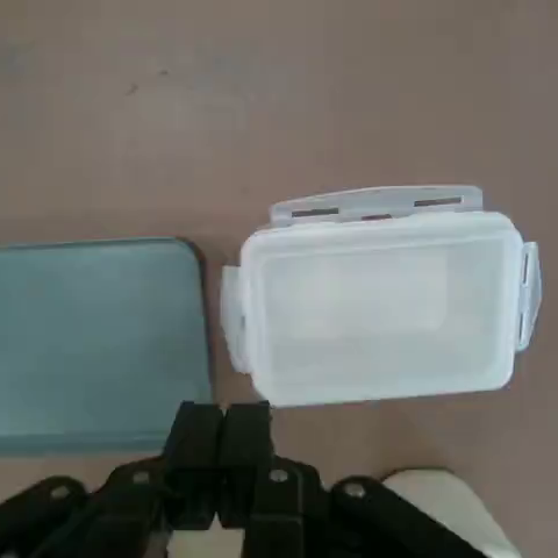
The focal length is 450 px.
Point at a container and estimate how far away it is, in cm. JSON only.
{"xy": [372, 293], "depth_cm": 48.0}
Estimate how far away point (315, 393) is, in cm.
40.1
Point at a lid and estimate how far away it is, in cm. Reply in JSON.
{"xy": [59, 348], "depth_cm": 50.0}
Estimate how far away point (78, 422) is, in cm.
52.4
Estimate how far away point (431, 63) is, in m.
0.431
